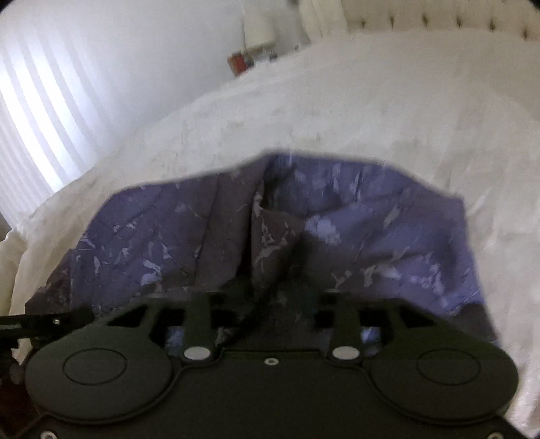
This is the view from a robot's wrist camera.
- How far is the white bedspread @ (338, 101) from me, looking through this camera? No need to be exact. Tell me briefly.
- The camera is 37 cm from the white bedspread @ (338, 101).
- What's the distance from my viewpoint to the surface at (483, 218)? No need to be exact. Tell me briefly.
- Approximately 14 cm.
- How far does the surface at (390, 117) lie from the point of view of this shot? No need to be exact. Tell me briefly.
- I'd estimate 28 cm.
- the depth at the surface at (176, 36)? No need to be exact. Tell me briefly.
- That's 108 cm.
